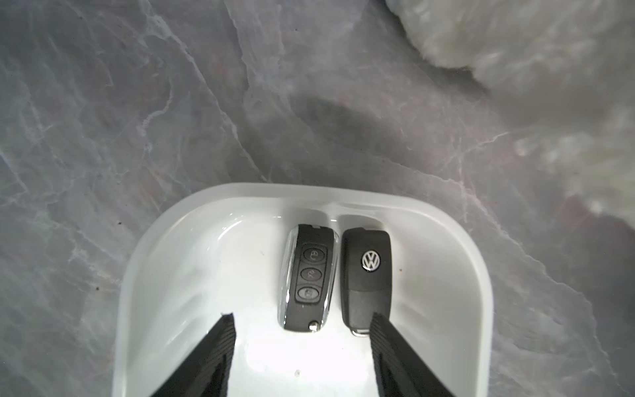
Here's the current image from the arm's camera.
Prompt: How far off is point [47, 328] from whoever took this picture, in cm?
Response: I'd say 14.9 cm.

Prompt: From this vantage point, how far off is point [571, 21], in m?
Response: It's about 0.073 m away.

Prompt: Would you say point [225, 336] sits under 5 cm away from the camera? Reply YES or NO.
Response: NO

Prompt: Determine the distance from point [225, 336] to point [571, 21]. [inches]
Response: Straight line: 6.4 in.

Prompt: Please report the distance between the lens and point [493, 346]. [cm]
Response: The camera is 17.5 cm from point [493, 346].

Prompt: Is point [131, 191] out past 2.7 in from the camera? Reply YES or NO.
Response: YES

